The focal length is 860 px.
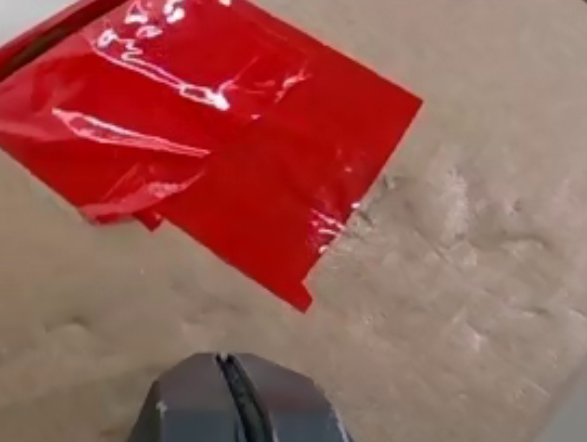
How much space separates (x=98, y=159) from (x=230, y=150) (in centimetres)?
2.0

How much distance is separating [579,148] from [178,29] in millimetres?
66

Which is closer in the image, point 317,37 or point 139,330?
point 139,330

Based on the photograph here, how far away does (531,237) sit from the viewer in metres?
0.129

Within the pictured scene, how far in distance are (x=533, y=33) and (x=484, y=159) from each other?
0.033m

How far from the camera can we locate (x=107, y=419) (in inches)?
3.76

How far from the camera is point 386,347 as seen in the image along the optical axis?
0.112 m

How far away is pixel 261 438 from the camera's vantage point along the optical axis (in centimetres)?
7.5

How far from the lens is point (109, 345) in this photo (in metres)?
0.102

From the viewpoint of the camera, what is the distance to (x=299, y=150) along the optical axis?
13.0cm

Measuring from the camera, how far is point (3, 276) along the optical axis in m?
0.105

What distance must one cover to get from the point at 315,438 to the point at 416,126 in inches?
2.93

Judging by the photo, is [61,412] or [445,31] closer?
[61,412]

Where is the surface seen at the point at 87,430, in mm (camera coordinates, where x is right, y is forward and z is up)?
(-23, 94, -24)

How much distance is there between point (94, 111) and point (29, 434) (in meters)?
0.052

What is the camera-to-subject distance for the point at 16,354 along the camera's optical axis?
0.099m

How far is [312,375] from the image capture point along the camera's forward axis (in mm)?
107

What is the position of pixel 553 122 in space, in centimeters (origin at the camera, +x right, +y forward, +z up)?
(4.1, 14.6, 1.5)

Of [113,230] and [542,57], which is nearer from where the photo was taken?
[113,230]

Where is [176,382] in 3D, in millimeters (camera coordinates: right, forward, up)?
(-12, 88, -17)
